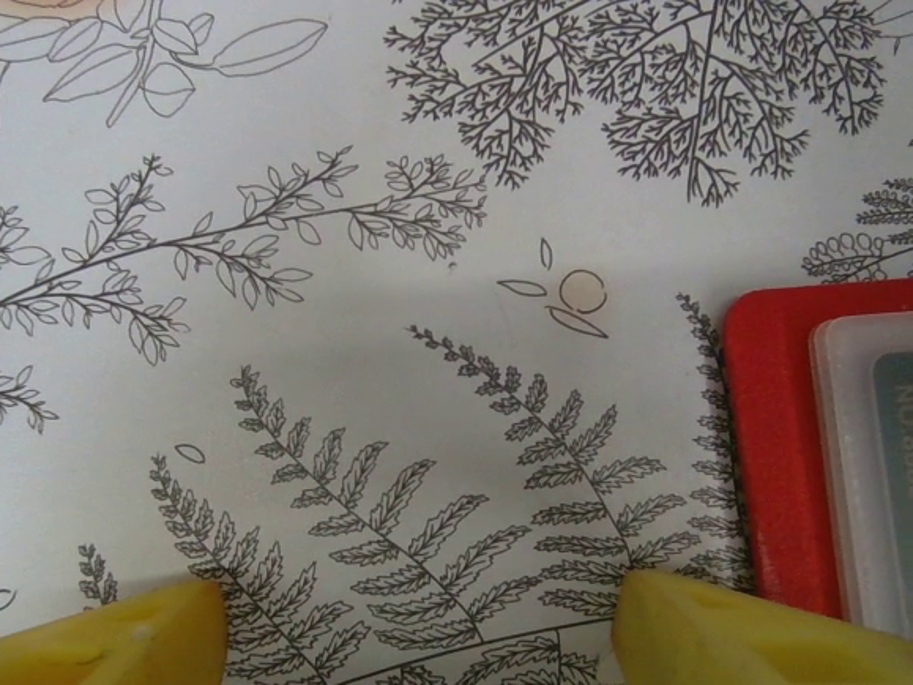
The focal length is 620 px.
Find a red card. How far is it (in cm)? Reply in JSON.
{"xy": [771, 324], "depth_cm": 9.4}
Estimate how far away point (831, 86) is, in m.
0.101
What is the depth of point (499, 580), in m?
0.095
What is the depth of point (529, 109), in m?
0.102
